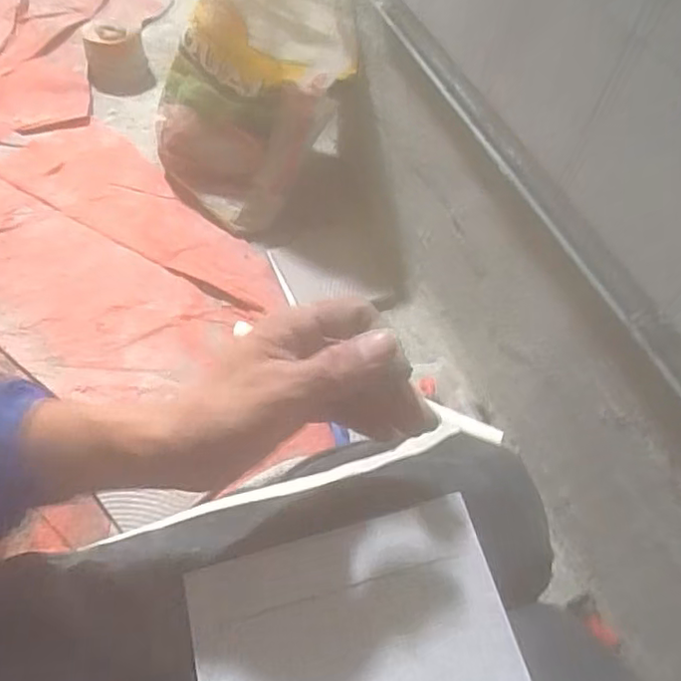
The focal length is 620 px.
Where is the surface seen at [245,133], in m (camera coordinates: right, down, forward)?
(-0.148, -0.321, 0.944)

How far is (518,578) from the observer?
1.120ft

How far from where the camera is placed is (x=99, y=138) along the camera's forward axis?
1.089 m

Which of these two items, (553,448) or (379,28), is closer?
(553,448)

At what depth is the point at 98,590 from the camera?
0.340 metres

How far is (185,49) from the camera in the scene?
0.862 m

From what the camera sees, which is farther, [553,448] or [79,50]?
[79,50]

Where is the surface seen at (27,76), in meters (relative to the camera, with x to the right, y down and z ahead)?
(-0.611, -0.516, 1.169)

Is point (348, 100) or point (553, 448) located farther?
point (348, 100)

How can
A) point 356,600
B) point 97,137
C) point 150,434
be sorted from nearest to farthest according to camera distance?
1. point 150,434
2. point 356,600
3. point 97,137

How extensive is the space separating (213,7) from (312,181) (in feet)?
0.932

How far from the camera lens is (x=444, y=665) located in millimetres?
300

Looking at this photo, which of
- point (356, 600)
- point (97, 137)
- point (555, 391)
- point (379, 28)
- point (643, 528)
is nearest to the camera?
point (356, 600)

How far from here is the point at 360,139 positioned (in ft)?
3.050

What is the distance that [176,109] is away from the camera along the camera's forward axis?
91.6 centimetres

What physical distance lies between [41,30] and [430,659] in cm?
138.1

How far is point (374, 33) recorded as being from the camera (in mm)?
858

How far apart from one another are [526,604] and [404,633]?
0.079 meters

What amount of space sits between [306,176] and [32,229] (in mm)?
449

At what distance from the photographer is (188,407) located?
0.931 ft

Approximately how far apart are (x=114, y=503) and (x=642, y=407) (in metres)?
0.467

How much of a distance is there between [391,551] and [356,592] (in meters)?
0.026

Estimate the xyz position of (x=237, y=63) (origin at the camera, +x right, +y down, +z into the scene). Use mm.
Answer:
(-142, -381, 829)
